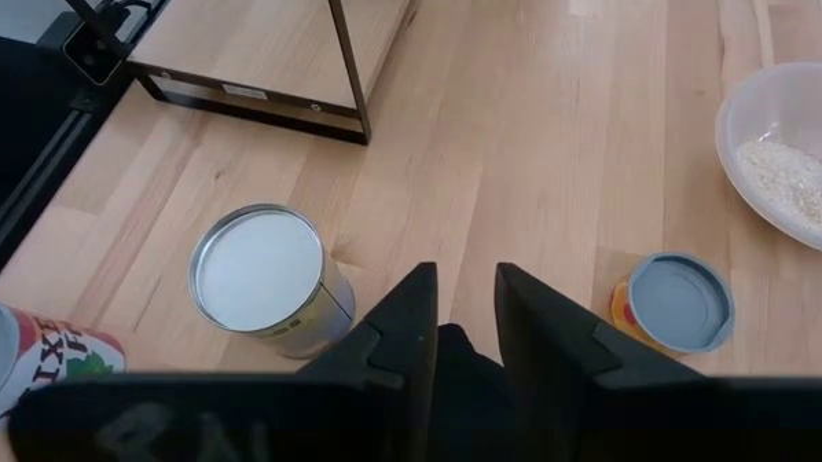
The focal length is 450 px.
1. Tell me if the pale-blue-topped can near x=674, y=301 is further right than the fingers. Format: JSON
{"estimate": true}
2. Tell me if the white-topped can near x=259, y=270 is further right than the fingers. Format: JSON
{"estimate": false}
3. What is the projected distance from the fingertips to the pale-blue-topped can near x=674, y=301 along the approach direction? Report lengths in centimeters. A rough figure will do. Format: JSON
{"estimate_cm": 15}
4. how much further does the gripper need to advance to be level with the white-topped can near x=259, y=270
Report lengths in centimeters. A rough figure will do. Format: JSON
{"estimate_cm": 11}
